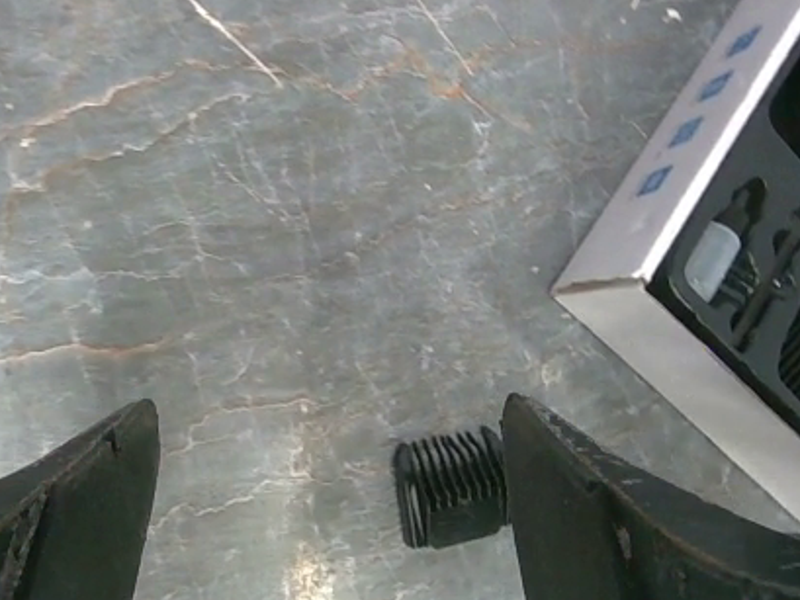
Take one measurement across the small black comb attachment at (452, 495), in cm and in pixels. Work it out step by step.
True span ~ 4.4 cm
Endpoints: (444, 436), (460, 542)
Span in the image = sqrt((460 - 444)**2 + (542 - 436)**2) = 107 px
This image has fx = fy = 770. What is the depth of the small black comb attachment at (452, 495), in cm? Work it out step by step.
Depth = focal length * true span / span in the image = 770 * 4.4 / 107 = 31.7 cm
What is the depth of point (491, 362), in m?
0.338
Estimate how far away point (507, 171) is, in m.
0.345
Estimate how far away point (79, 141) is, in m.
0.288
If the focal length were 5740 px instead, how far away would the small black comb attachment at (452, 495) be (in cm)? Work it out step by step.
Depth = focal length * true span / span in the image = 5740 * 4.4 / 107 = 236.0 cm
